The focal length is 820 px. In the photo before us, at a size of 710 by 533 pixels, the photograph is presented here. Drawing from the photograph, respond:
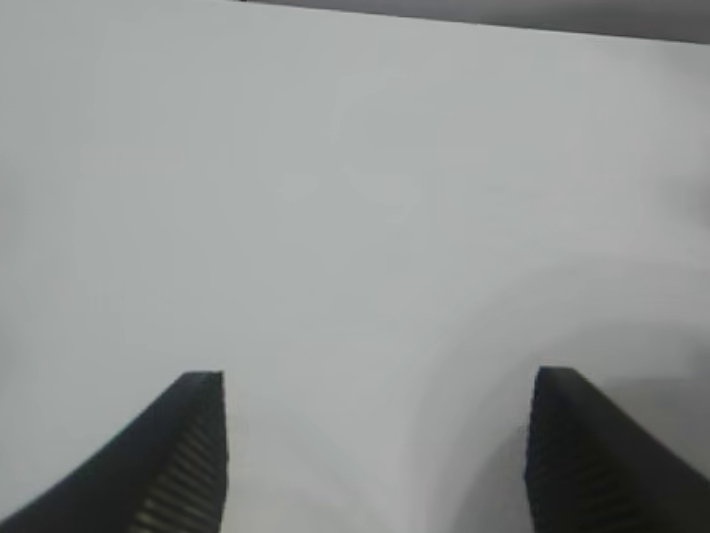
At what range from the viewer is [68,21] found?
38.9 cm

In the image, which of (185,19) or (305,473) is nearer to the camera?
(305,473)

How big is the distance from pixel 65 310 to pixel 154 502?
0.796ft

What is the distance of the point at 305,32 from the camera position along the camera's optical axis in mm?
408

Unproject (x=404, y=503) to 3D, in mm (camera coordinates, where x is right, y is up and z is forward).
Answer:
(18, -85, 297)

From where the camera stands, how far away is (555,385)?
0.111 metres

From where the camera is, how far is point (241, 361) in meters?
0.315

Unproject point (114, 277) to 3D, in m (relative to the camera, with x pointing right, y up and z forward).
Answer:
(-0.094, -0.004, 0.327)

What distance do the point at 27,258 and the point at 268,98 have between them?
0.128 metres

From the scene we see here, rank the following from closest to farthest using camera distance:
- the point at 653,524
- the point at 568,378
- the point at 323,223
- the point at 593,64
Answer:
the point at 653,524, the point at 568,378, the point at 323,223, the point at 593,64

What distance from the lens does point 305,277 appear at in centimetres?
33.7

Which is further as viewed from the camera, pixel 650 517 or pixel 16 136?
pixel 16 136

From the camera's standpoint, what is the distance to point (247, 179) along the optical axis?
35.8 centimetres

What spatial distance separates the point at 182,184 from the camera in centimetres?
35.3

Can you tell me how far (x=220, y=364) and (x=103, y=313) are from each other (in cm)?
4.9

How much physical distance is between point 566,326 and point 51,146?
23.2 cm

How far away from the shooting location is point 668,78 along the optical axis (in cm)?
42.8

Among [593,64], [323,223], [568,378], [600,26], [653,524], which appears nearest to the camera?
[653,524]

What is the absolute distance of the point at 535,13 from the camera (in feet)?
1.684

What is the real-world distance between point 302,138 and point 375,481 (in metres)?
0.159

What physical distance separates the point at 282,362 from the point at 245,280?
39mm

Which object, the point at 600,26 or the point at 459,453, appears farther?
the point at 600,26

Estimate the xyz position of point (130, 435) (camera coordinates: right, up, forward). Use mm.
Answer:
(-27, -20, 100)
